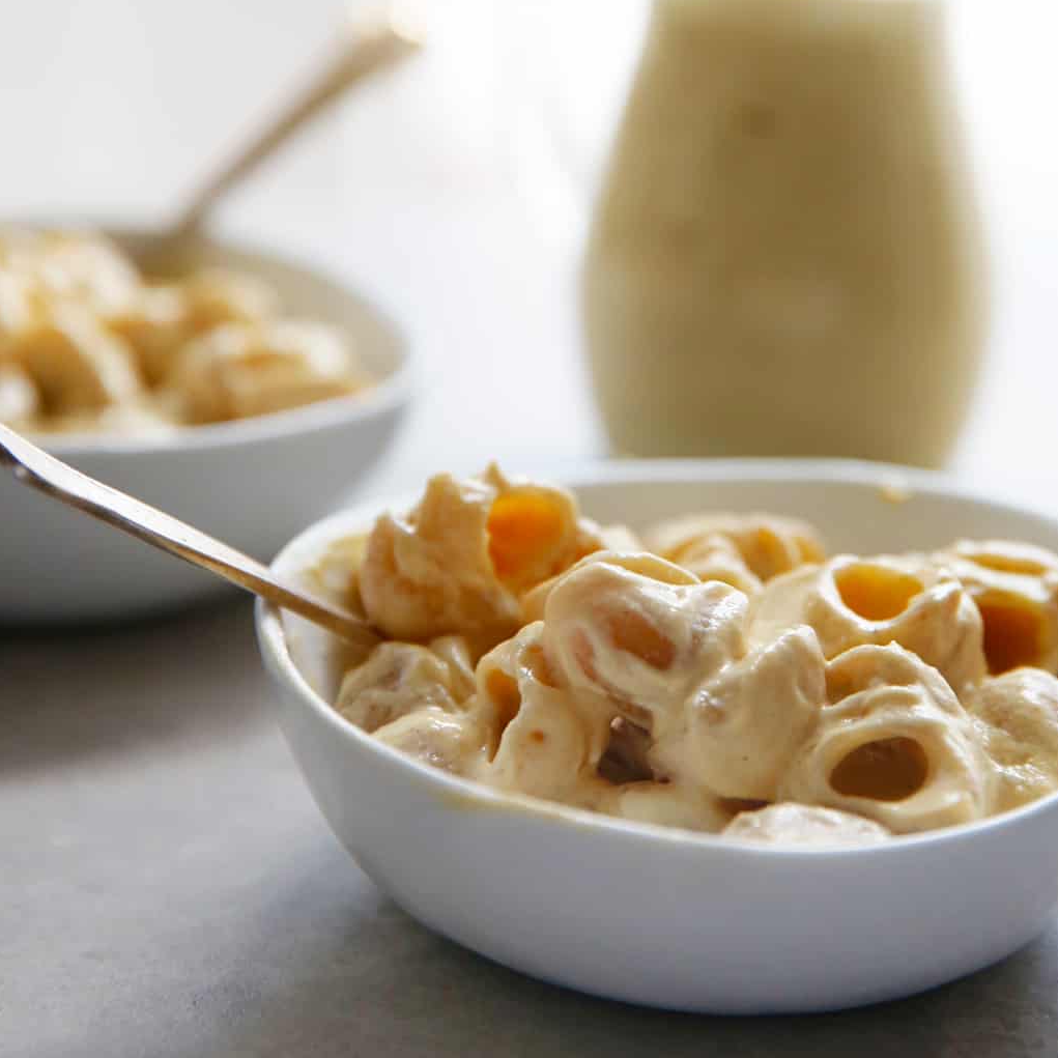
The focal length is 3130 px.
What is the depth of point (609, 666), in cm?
48.4
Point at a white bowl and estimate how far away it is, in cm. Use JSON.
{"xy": [749, 888], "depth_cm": 45.7}
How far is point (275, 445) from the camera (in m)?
0.63
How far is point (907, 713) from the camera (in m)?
0.48
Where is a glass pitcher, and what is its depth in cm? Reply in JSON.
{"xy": [789, 177], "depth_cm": 69.0}
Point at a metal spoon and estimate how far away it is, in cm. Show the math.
Pixel: (302, 109)
Endpoints: (154, 247), (416, 4)
Size in the image = √((416 - 154)² + (247 - 4)²) = 357 px
True size ≈ 9.1 cm
Distance from the camera = focal length · true size / size in the image = 3130 · 9.1 / 357 = 79.8 cm
